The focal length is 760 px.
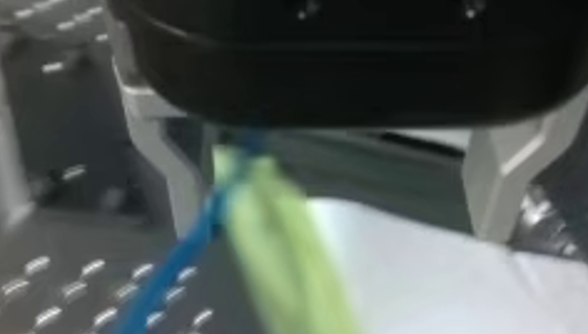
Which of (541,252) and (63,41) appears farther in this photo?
(541,252)

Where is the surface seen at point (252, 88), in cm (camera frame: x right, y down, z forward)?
(-0.5, -1.0, 9.4)

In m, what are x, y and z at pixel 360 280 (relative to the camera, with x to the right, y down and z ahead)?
(0.031, 0.053, 0.353)

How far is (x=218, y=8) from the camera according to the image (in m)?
0.085

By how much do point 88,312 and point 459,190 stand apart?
0.997 ft

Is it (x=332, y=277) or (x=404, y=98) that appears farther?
(x=332, y=277)

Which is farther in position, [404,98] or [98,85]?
[98,85]

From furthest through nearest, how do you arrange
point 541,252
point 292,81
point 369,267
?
point 541,252 > point 369,267 > point 292,81

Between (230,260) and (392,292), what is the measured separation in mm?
95

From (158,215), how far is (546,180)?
1.157 feet

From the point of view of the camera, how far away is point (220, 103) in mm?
97

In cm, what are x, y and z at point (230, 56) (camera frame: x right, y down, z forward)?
(-0.8, -1.3, 9.0)

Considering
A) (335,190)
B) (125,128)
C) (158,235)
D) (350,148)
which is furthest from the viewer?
(350,148)

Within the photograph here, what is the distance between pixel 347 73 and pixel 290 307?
22.8 cm

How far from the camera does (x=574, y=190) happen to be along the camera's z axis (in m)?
0.540

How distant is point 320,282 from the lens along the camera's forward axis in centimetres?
33.3

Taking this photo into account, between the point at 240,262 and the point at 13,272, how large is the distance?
0.097 m

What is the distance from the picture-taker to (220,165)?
1.137 feet

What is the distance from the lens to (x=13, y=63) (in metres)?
0.308

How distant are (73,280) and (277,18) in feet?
0.619

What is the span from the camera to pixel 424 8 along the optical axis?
0.085m

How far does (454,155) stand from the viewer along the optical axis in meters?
0.516

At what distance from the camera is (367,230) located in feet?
1.272
